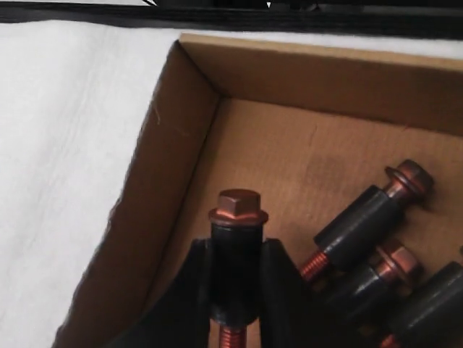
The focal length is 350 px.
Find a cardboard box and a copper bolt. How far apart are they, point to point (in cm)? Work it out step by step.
Cardboard box: pixel (299, 125), depth: about 18.1 cm
Copper bolt: pixel (410, 184), depth: about 13.8 cm
Difference across the image: about 4.4 cm
Depth difference = 18.1 - 13.8 = 4.3 cm
Distance = sqrt(difference across the image^2 + depth difference^2) = sqrt(4.4^2 + 4.3^2) = 6.2 cm
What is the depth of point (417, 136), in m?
0.161
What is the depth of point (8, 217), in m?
0.222
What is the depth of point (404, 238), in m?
0.150
